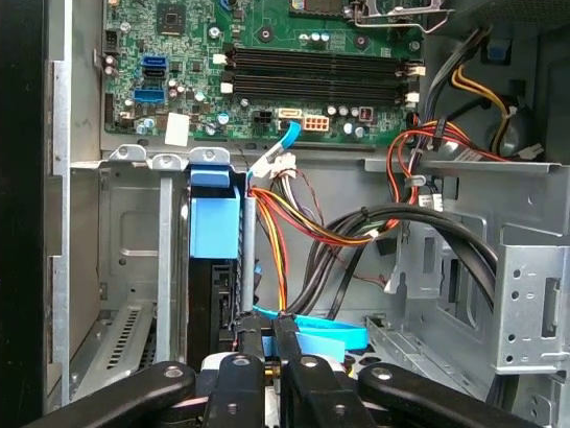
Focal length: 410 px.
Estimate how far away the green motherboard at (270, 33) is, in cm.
31.4
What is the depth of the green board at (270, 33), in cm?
31.4
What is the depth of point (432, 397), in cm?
9.2
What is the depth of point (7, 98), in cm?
15.1
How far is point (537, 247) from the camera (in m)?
0.19
